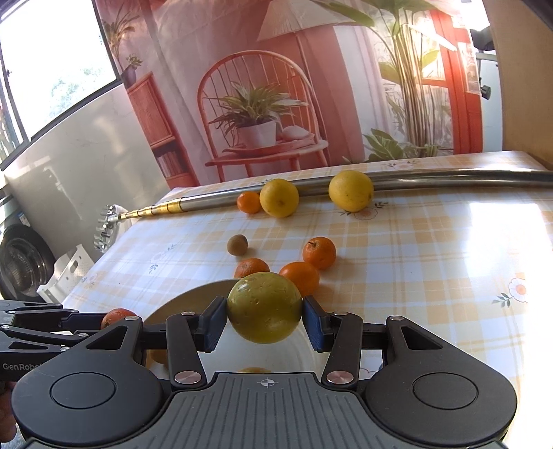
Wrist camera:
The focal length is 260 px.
The surface at 226,264 is less than 10 cm from camera, true?
no
Tell me the distance from the viewpoint to the surface at 272,140.
Its depth is about 79.4 cm.
Depth order question: does the surface at 456,187 come after the surface at 333,29 going away from the camera?
no
Judging by depth only, is the surface at 277,120 nearer to the viewer than the surface at 352,353?
no
Could you work out the distance between the surface at 333,29 and the surface at 352,353?
It comes to 74.8 cm.
Give the depth of the surface at 347,237 relative to the camera.
The depth is 29.3 cm.
